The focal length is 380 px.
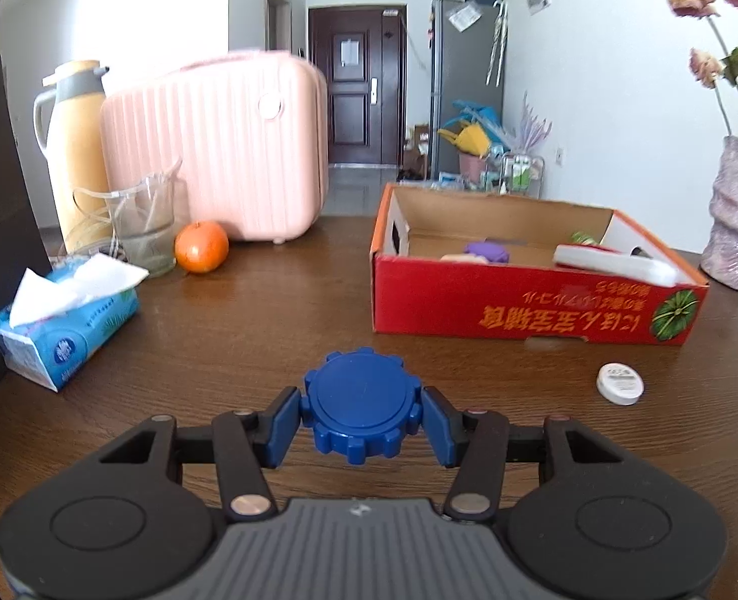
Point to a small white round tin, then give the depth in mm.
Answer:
(621,383), 237 mm

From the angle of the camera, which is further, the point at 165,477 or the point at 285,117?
the point at 285,117

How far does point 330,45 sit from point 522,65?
9.105ft

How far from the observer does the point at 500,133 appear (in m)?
2.07

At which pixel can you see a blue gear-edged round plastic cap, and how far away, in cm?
[362,406], 14.0 cm

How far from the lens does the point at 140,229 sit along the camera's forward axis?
38.7cm

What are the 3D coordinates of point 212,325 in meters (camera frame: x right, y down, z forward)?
(-0.140, 0.023, 0.317)

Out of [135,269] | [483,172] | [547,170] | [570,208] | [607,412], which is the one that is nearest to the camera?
[607,412]

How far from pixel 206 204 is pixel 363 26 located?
4.48 meters

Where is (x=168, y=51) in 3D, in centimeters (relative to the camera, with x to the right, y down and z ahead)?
(-145.5, -182.3, 201.1)

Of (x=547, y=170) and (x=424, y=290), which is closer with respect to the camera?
(x=424, y=290)

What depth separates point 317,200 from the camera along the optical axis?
1.491 ft

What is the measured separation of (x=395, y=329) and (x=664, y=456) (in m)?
0.24

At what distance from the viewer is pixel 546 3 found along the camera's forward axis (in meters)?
1.41

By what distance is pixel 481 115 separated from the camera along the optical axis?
87.72 inches

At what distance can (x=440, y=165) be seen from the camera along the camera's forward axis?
2.85 m

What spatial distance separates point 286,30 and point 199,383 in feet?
13.71

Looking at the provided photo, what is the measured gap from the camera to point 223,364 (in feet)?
0.89

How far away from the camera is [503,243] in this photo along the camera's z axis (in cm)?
48.0
